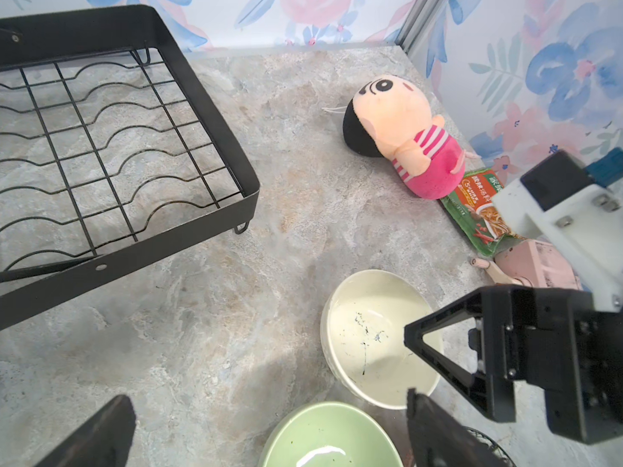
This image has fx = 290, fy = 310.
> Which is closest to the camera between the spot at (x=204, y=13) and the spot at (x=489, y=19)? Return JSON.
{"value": "spot at (x=204, y=13)"}
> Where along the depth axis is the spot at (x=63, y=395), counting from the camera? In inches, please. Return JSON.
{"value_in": 8.3}
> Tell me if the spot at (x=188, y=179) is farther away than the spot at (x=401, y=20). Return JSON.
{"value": false}
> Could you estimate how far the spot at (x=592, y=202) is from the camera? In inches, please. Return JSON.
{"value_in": 7.4}
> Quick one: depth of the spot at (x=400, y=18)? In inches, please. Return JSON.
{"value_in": 24.0}
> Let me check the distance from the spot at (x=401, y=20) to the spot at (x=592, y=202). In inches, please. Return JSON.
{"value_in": 22.5}
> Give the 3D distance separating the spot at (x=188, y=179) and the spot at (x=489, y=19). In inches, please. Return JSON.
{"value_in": 22.1}
